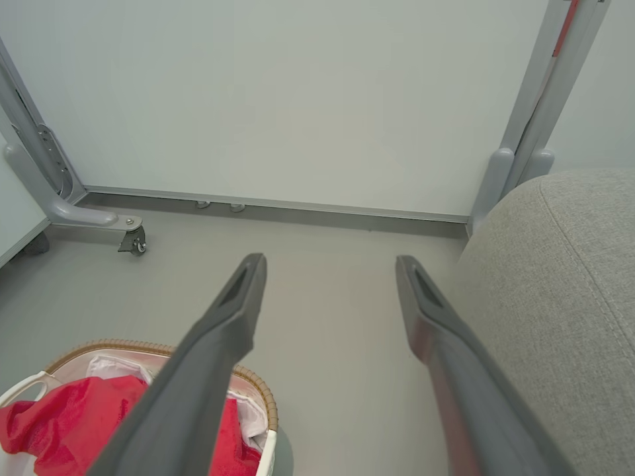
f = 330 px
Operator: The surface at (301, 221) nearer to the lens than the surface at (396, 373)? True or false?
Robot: false
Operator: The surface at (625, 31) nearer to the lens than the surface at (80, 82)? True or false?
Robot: true
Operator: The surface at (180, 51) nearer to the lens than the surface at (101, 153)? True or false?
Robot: true
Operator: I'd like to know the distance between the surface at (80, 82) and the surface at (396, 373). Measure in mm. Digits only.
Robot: 801
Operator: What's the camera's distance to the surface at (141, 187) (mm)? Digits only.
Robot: 784
